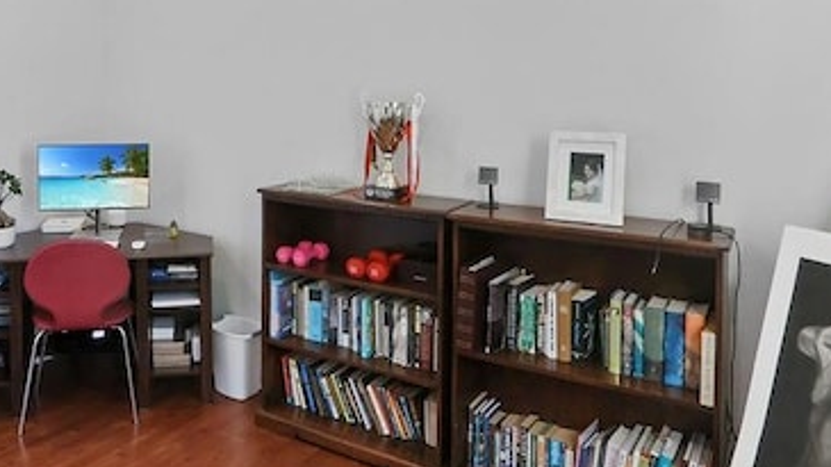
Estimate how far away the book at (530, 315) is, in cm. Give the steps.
Opposite edges: (530, 286), (526, 353)
True size ≈ 23.3 cm
Size in pixels = √((530 − 526)² + (353 − 286)²) = 67 px
Focal length ≈ 750 px
Depth = focal length × true size / size in pixels = 750 × 23.3 / 67 = 260.8 cm
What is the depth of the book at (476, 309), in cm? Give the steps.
Opposite edges: (483, 257), (464, 350)
True size ≈ 33.6 cm
Size in pixels = √((483 − 464)² + (350 − 257)²) = 95 px
Depth = focal length × true size / size in pixels = 750 × 33.6 / 95 = 265.3 cm
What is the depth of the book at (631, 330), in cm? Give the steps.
Opposite edges: (632, 292), (629, 376)
True size ≈ 27.4 cm
Size in pixels = √((632 − 629)² + (376 − 292)²) = 84 px
Depth = focal length × true size / size in pixels = 750 × 27.4 / 84 = 244.6 cm
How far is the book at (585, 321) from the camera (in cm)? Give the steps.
Opposite edges: (587, 288), (583, 362)
True size ≈ 24.9 cm
Size in pixels = √((587 − 583)² + (362 − 288)²) = 74 px
Depth = focal length × true size / size in pixels = 750 × 24.9 / 74 = 252.4 cm
